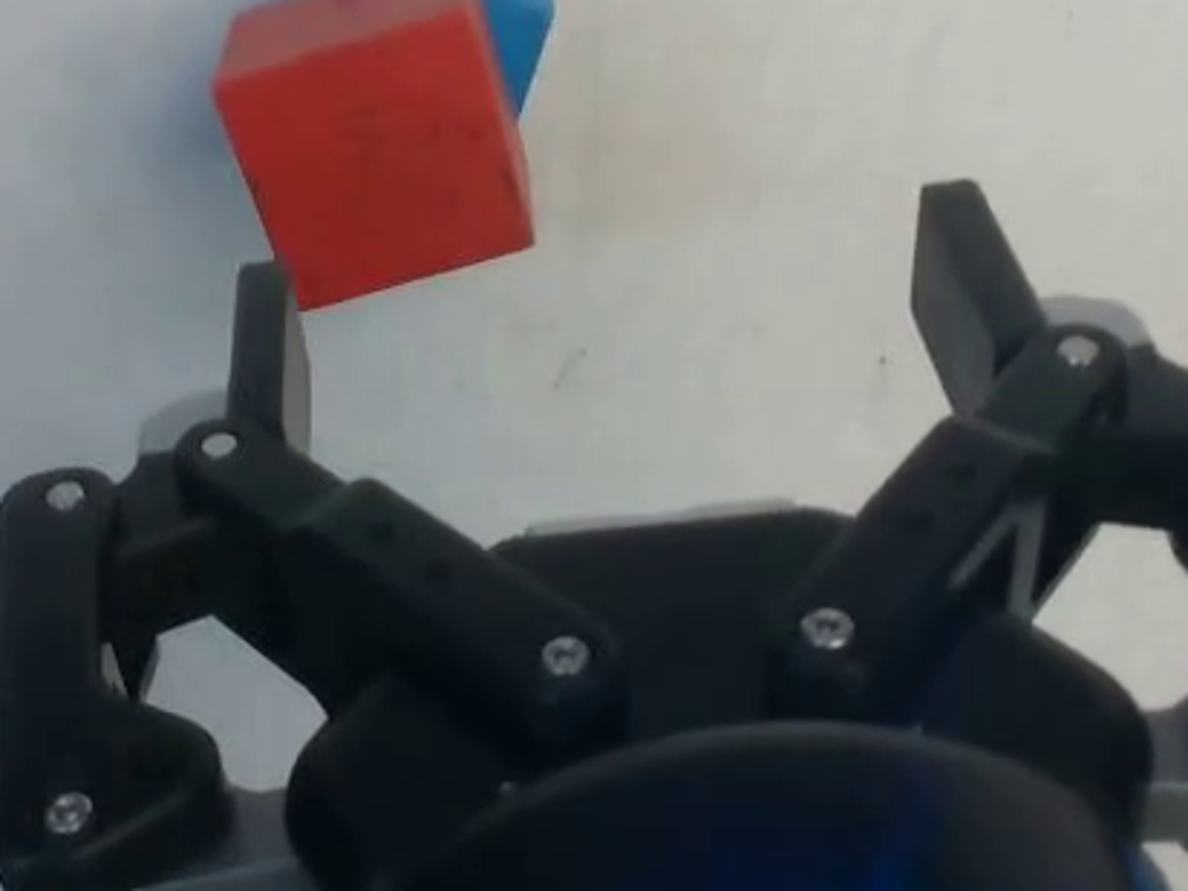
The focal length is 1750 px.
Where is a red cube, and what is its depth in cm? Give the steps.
Position in the image: (373, 125)
Endpoints: (243, 167), (504, 94)
Apparent size = sqrt((504 - 243)^2 + (167 - 94)^2) = 271 px
Actual size: about 5.0 cm
Distance = focal length * actual size / apparent size = 1750 * 5.0 / 271 = 32.3 cm
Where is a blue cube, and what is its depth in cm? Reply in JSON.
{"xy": [517, 4], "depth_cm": 36.3}
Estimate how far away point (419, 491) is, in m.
0.48
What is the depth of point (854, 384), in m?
0.46
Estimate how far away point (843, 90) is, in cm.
42.2
